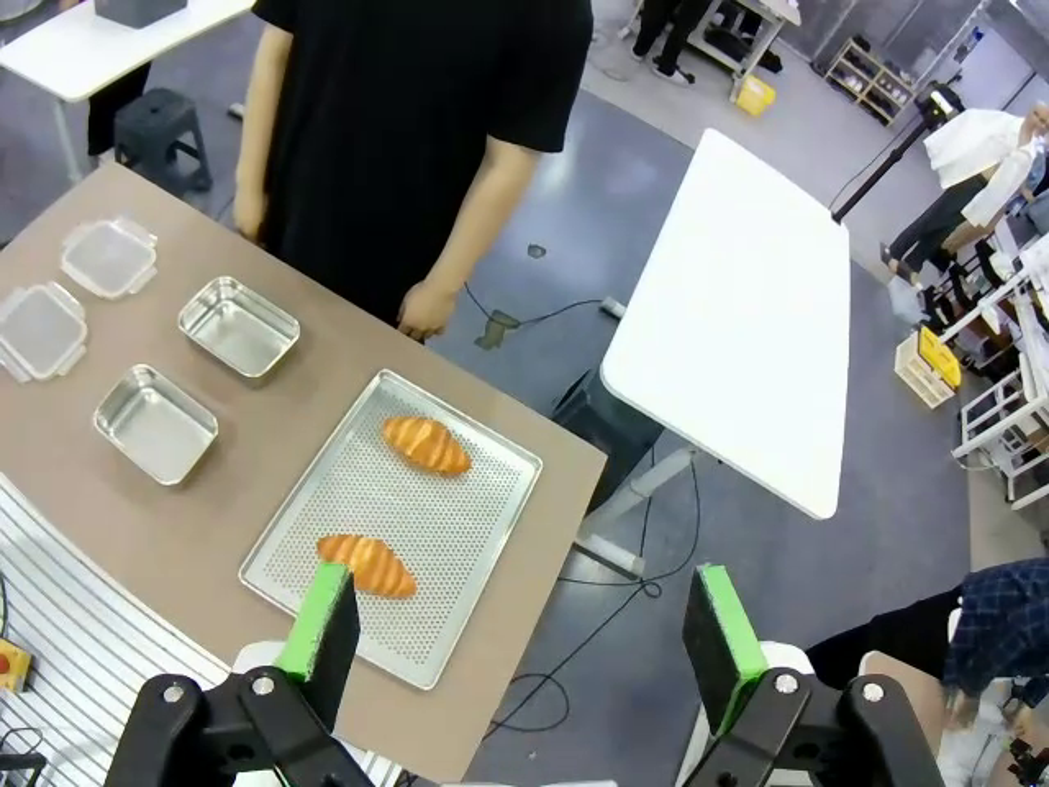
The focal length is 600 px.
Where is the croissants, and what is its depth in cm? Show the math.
Position in the image: (428, 445)
Endpoints: (383, 435), (466, 452)
Size in the image = sqrt((466 - 383)^2 + (452 - 435)^2) = 85 px
Physical size: about 12.8 cm
Distance = focal length * physical size / size in the image = 600 * 12.8 / 85 = 90.4 cm
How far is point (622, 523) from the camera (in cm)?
195.6
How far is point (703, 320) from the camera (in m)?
1.267
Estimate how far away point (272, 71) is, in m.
0.812
